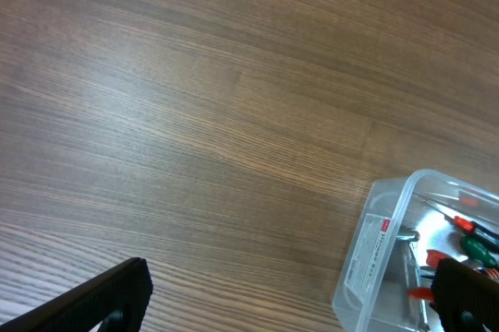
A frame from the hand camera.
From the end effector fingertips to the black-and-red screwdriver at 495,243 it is 36.5 cm.
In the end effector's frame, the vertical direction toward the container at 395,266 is down.
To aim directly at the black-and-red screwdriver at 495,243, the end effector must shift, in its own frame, down.
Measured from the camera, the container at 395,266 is 35.9 cm away.
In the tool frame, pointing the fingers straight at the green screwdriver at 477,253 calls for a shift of 22.3 cm right and 18.1 cm down.
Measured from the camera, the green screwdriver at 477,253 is 36.2 cm away.
